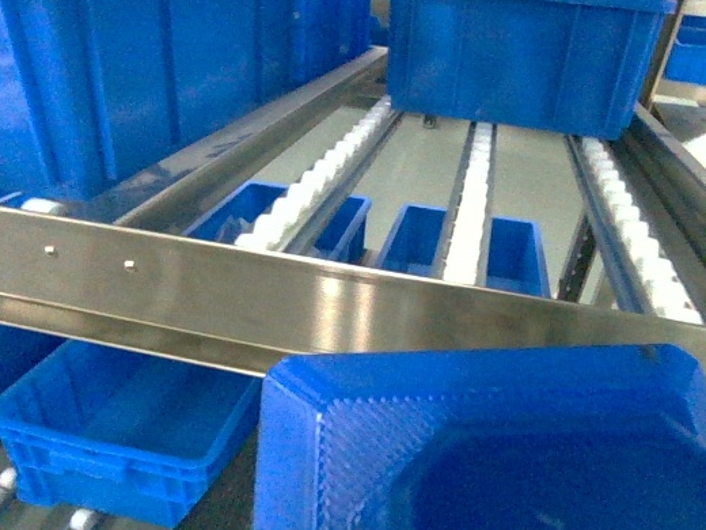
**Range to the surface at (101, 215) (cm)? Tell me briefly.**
It's roughly 39.3 cm from the lens.

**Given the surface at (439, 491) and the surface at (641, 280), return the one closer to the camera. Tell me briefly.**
It looks like the surface at (439, 491) is nearer.

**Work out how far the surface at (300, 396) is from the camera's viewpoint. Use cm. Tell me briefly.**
Roughly 7.3 cm.

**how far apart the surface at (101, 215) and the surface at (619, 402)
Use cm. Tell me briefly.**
roughly 39.1 cm

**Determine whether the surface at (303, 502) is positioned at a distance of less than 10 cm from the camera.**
Yes

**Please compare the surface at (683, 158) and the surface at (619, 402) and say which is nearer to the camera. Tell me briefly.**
That's the surface at (619, 402).

